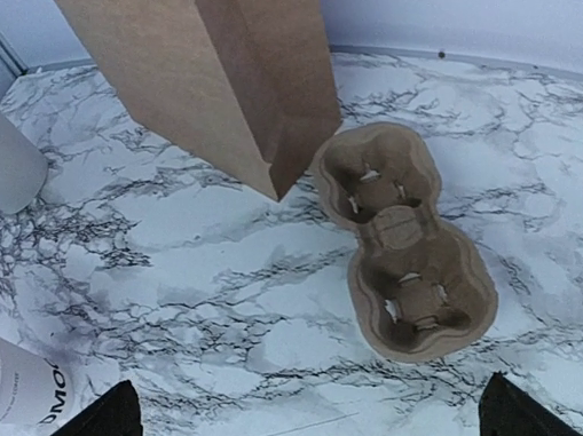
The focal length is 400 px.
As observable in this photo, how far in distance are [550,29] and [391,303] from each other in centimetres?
39.3

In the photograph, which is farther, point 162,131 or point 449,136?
point 162,131

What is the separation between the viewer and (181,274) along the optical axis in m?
0.371

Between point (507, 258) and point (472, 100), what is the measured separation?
0.635 ft

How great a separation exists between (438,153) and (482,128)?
65mm

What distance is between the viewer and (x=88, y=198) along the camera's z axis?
44.7 centimetres

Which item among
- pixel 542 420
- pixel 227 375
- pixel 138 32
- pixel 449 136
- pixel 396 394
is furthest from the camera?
pixel 449 136

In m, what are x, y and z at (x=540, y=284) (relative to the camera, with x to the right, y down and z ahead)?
(0.217, 0.059, 0.296)

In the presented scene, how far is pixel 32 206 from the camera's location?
0.466m

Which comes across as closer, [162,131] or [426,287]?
[426,287]

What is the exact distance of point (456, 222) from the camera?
34.1 cm

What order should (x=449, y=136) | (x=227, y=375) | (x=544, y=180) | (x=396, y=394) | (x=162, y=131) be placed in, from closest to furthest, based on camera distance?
(x=396, y=394) → (x=227, y=375) → (x=544, y=180) → (x=449, y=136) → (x=162, y=131)

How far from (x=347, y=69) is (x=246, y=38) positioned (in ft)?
0.803

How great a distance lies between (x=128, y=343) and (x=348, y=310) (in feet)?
0.689

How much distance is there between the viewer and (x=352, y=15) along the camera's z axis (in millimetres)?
465

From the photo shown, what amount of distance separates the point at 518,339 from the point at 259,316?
0.222m

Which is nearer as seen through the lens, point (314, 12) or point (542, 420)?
point (542, 420)

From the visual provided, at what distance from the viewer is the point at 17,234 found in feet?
1.473

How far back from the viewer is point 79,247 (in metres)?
0.414

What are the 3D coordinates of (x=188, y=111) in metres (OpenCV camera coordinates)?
(-0.090, -0.092, 0.329)

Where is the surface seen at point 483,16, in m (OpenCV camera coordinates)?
(0.236, -0.248, 0.403)

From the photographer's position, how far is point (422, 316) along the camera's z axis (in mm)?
306

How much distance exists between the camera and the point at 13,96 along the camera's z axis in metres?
0.636
